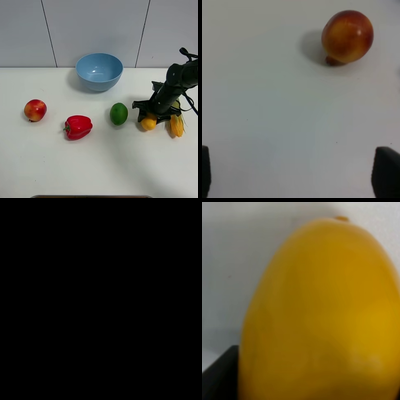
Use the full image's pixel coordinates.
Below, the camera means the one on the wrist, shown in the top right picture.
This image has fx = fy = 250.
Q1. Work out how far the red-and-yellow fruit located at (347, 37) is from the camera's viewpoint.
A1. Roughly 0.359 m.

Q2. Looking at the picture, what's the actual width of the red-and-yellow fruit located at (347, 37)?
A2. Roughly 0.076 m.

